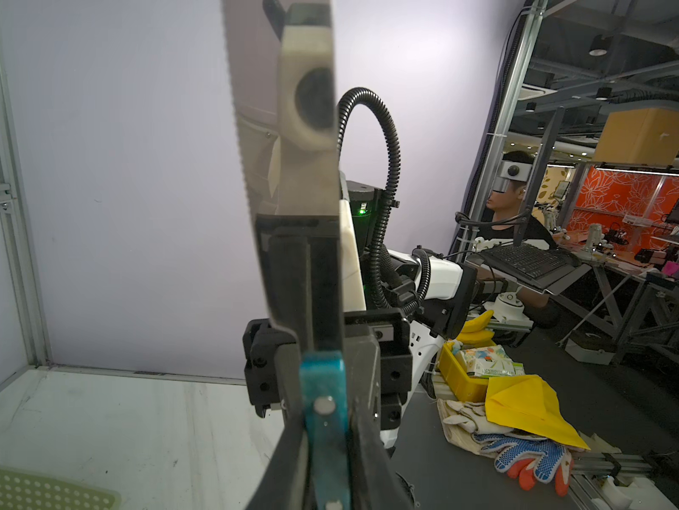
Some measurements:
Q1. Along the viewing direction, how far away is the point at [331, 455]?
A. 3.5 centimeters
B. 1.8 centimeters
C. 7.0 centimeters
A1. C.

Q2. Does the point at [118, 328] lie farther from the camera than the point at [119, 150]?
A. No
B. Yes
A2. B.

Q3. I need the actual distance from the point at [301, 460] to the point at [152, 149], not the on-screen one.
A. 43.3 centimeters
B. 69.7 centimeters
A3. B.

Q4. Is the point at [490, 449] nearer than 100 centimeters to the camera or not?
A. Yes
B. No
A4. A.

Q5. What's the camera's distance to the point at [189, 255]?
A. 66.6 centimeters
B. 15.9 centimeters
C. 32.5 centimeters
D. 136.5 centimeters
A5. A.

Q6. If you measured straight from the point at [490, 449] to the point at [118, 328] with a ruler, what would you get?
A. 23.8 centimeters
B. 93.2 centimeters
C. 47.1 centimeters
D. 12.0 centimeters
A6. B.

